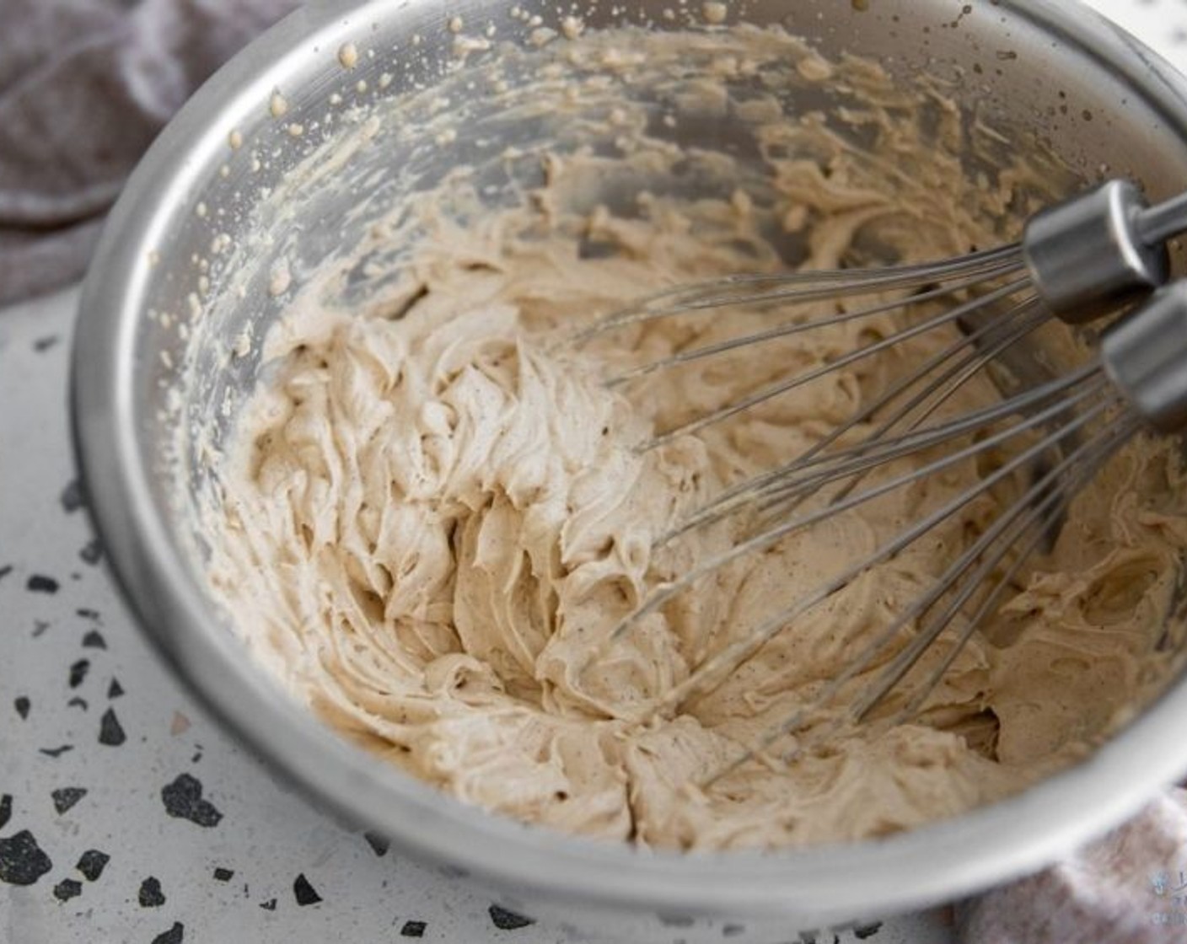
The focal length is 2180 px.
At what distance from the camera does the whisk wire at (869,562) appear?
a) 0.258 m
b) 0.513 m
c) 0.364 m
c
